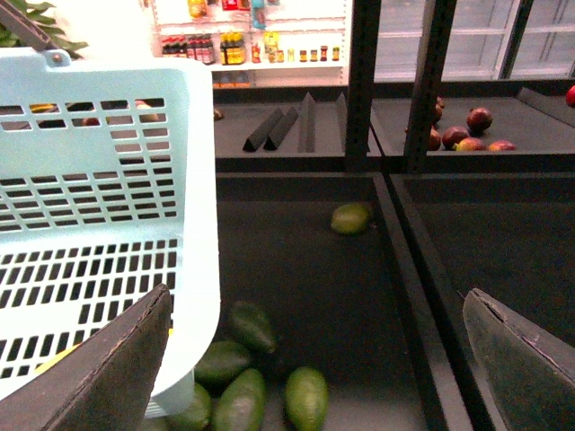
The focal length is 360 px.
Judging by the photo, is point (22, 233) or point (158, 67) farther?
point (22, 233)

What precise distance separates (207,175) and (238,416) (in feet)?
0.937

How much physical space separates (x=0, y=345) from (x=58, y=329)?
0.051 metres

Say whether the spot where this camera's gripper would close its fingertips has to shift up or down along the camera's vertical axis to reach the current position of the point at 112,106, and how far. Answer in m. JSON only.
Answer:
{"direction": "up", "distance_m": 0.127}

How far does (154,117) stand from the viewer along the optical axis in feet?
1.138

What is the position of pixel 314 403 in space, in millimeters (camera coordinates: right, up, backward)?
(31, -214, -415)

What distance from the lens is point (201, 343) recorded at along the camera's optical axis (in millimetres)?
160

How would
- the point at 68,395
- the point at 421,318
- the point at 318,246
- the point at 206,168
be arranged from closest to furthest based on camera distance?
1. the point at 68,395
2. the point at 206,168
3. the point at 421,318
4. the point at 318,246

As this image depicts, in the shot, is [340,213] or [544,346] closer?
[544,346]

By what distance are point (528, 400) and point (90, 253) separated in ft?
1.384

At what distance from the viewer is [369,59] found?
2.324 feet

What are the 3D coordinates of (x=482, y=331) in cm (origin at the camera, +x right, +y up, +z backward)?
(5.0, -2.9, -9.1)

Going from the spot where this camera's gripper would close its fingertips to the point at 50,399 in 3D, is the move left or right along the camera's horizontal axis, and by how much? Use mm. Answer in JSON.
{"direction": "left", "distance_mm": 48}

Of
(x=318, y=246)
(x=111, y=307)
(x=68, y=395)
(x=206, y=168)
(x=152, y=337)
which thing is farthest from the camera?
(x=318, y=246)

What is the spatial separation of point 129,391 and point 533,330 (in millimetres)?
91

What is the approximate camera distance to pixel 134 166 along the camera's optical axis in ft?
1.193

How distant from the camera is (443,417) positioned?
0.399 m

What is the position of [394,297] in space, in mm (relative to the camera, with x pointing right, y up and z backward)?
(184, -134, -614)

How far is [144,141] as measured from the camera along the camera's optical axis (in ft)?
1.123

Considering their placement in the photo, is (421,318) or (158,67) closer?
(158,67)

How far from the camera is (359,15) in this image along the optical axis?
0.659 m

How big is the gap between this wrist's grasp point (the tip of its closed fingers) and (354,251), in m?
0.639

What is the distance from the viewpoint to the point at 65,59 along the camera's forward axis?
29.4 cm

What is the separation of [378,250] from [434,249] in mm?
117

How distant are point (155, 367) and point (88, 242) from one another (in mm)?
375

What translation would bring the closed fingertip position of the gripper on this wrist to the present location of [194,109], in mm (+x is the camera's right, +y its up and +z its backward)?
(-78, 105, -166)

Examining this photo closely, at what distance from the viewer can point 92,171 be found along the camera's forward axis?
0.360 meters
